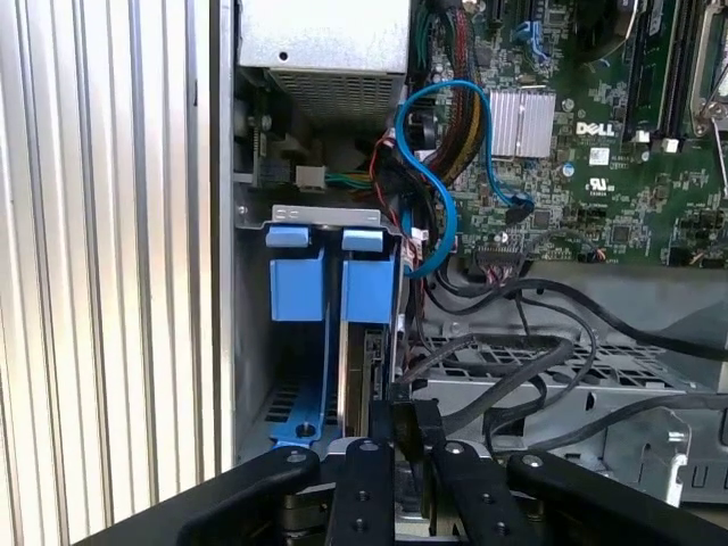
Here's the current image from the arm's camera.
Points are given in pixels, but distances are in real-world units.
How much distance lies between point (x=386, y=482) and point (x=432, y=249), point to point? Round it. 0.18 metres
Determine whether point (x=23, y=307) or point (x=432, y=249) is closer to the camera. point (x=432, y=249)
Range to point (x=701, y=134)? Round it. 0.30 metres
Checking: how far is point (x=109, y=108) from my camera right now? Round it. 0.32 metres
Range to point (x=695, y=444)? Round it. 0.26 metres
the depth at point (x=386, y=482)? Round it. 0.10 metres
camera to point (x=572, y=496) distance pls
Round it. 0.09 metres
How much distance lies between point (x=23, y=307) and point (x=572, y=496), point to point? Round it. 0.41 metres
